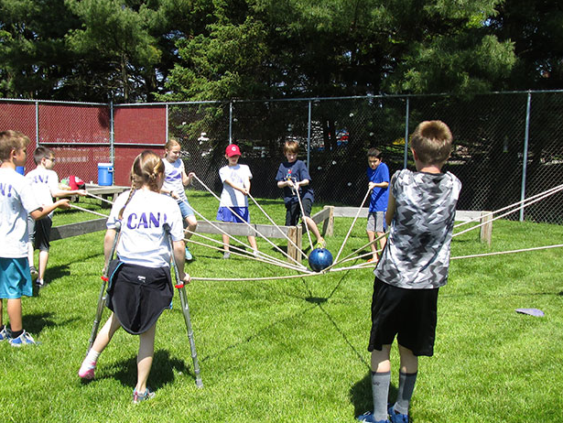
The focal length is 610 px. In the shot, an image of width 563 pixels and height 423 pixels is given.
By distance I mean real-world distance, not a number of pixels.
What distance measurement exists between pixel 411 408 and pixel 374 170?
531 centimetres

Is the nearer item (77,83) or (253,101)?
(253,101)

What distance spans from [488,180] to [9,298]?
12.0 meters

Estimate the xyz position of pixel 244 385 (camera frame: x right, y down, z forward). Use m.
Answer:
(-0.28, 1.32, 4.58)

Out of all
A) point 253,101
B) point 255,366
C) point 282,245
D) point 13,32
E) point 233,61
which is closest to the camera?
point 255,366

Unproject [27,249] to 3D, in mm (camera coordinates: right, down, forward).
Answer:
(-2206, 329, 5106)

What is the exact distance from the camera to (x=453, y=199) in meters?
3.82

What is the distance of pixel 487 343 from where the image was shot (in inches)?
228

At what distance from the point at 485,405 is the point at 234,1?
18656 mm

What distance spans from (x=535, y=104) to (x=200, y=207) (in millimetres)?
7896

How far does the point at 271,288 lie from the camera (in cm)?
753

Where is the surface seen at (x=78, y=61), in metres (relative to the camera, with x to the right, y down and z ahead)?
(-8.56, -6.28, 25.15)

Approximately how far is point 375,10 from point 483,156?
4.16 metres

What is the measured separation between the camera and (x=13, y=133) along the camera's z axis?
5.26 m

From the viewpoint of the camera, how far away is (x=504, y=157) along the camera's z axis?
559 inches

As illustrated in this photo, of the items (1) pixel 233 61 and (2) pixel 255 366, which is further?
(1) pixel 233 61

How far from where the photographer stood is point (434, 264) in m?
3.76

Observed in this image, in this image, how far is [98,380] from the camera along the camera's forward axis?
14.8 ft

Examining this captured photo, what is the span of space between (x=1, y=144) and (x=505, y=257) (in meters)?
7.79

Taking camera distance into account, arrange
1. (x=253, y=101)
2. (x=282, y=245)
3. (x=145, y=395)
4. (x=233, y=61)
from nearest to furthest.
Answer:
(x=145, y=395) < (x=282, y=245) < (x=253, y=101) < (x=233, y=61)

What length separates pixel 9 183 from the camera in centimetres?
498

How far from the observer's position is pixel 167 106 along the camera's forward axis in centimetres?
1801

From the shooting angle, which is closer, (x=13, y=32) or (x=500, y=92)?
(x=500, y=92)
